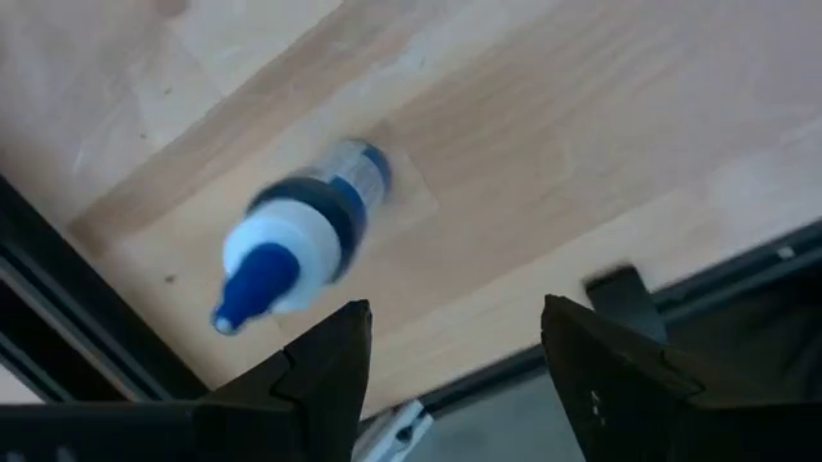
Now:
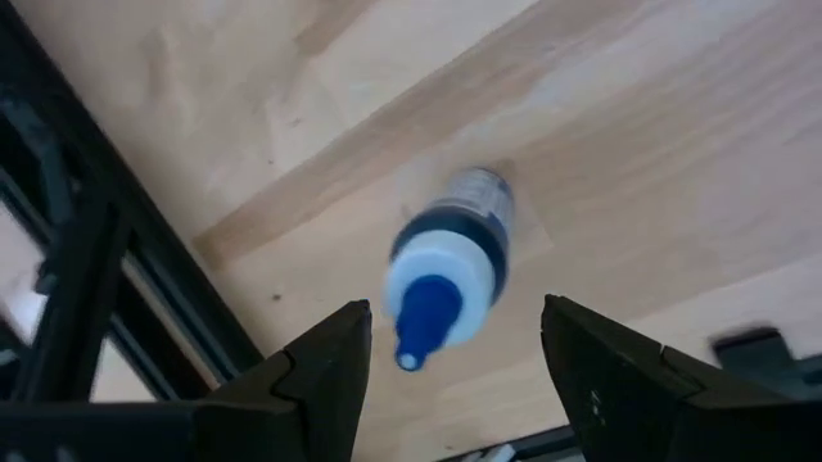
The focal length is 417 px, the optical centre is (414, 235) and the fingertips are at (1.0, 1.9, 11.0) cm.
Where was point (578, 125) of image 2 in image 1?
[448, 85]
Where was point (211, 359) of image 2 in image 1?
[101, 350]
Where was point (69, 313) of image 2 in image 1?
out of view
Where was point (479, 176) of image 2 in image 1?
[344, 144]
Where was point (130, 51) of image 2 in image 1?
out of view
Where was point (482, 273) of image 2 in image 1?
[324, 242]
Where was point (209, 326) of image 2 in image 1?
[96, 316]
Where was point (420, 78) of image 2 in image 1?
[291, 41]
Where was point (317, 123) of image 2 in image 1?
[189, 93]
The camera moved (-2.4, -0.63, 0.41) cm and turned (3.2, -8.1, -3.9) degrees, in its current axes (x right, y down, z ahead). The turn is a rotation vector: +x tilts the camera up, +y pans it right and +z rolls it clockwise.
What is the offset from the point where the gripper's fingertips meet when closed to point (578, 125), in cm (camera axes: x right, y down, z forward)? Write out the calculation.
Match in image 1: (448, 85)
Lens distortion: small
With the camera's turn undone = (448, 85) rotated by (-3.2, 8.1, 3.9) degrees = (517, 112)
Parallax in x = 517 - 578 = -61 px
Pixels from centre = 517 - 414 = 103 px
Depth = (focal length * move right - pixels from centre * move ahead) / parallax = (417 * (-2.4) - 103 * 0.41) / (-61) = (-1000.8 - 42.23) / (-61) = -1043.03 / (-61) = 17.1 cm
Right of the camera = (x - centre x) * depth / focal length = (578 - 414) * 17.1 / 417 = 6.7 cm
Down from the camera = (y - centre y) * depth / focal length = (125 - 235) * 17.1 / 417 = -4.5 cm
Offset = (right, down, depth) - fingertips = (6.7, -4.5, 17.1) - (1.0, 1.9, 11.0) = (5.7, -6.4, 6.1) cm
If I closed now, would that point be between the fingertips? no
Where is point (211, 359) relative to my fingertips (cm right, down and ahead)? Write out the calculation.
Match in image 1: (101, 350)
Lens distortion: small
With the camera's turn undone = (101, 350) rotated by (-3.2, 8.1, 3.9) degrees = (174, 346)
Parallax in x = 174 - 211 = -37 px
Pixels from centre = 174 - 414 = -240 px
Depth = (focal length * move right - pixels from centre * move ahead) / parallax = (417 * (-2.4) - (-240) * 0.41) / (-37) = (-1000.8 - (-98.4)) / (-37) = -902.4 / (-37) = 24.4 cm
Right of the camera: about -12.0 cm
Down from the camera: about 7.4 cm
Offset = (right, down, depth) - fingertips = (-12.0, 7.4, 24.4) - (1.0, 1.9, 11.0) = (-13.0, 5.5, 13.4) cm
If I closed now, would that point be between the fingertips? no
